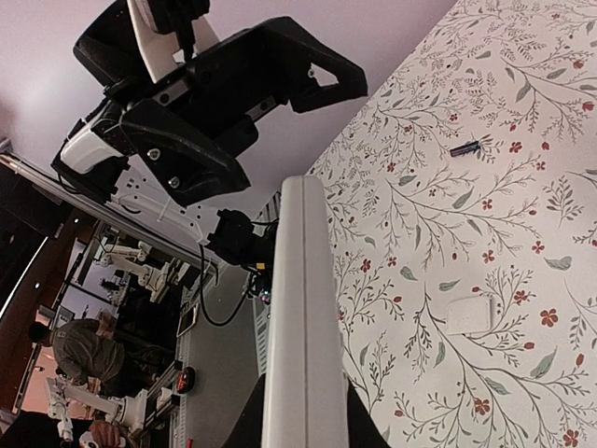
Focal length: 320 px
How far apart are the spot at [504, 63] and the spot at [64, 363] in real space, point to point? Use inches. 121.2
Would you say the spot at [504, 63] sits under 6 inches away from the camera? No.
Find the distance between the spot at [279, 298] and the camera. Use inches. 2.9
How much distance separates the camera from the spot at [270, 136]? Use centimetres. 72.2
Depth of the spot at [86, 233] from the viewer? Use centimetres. 376.1
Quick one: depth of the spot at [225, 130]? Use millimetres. 194
